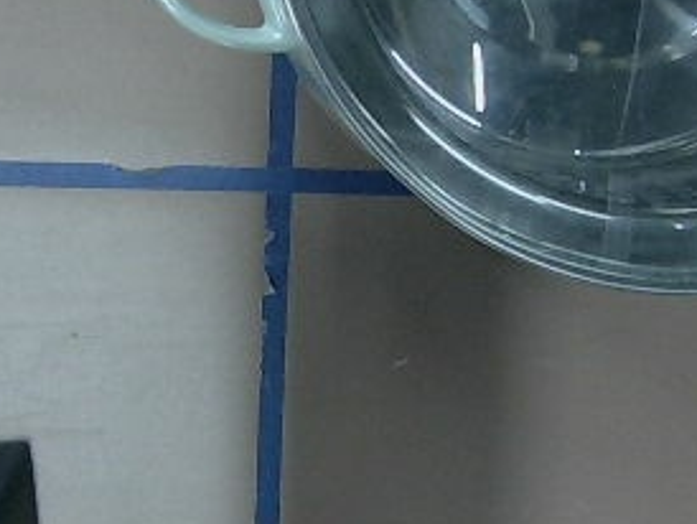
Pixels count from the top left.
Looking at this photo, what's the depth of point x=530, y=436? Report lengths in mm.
About 495 millimeters

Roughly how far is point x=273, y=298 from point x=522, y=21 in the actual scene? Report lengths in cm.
About 14.6 centimeters

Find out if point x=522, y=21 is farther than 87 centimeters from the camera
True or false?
False

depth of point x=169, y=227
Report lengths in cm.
About 46.3 centimeters

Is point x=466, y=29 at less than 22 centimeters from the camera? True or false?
False

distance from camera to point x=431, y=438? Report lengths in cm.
About 49.2 centimeters

